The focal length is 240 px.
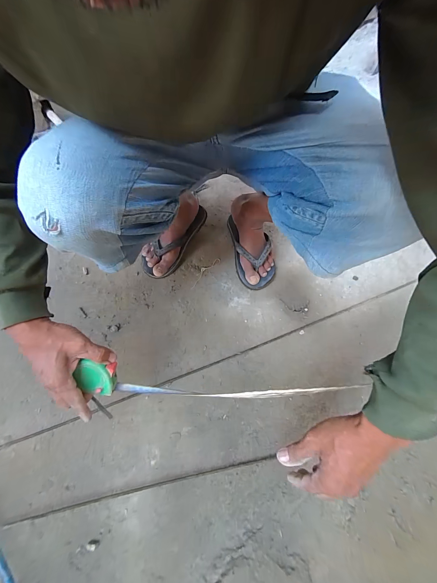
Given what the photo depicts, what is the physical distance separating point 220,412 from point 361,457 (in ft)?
0.947

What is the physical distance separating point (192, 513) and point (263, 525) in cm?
12.5

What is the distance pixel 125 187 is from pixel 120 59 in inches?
4.09

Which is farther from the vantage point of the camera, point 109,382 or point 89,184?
point 109,382

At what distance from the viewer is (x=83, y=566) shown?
15.10 inches

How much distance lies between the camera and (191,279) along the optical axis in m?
0.633

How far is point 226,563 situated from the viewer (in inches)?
15.21

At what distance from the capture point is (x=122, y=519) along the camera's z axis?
41.1cm

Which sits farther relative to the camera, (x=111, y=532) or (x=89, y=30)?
(x=111, y=532)

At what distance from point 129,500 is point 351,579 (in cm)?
38.4

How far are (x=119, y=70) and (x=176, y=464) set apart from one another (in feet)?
1.841

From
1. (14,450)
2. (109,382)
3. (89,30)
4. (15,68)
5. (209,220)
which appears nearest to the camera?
(89,30)

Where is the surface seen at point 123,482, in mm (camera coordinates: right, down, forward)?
(-171, 344, 432)

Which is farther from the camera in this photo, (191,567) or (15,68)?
(191,567)

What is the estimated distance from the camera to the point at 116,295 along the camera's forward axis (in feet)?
1.989

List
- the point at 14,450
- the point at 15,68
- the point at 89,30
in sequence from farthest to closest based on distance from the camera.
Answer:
the point at 14,450 > the point at 15,68 > the point at 89,30

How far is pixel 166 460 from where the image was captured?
1.487ft

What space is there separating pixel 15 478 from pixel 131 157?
0.579 meters

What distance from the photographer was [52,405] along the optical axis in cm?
48.3

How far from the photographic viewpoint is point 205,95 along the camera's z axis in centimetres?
21.4

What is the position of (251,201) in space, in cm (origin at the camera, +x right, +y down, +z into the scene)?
(7.7, -20.9, 56.5)

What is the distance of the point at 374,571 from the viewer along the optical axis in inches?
15.26

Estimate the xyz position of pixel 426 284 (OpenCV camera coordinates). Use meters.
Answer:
(0.199, -0.007, 0.231)
